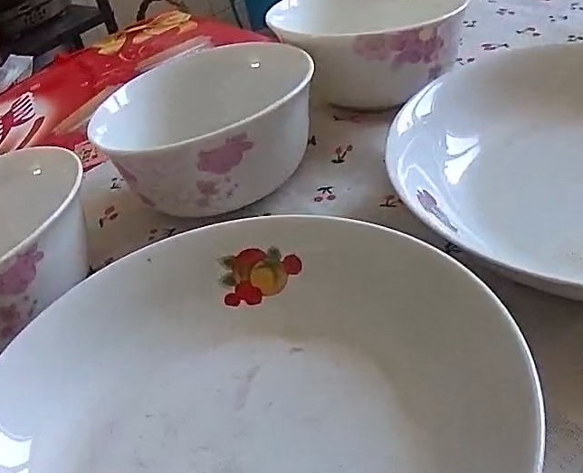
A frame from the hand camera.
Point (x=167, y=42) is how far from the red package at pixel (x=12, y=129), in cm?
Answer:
about 17.1 centimeters
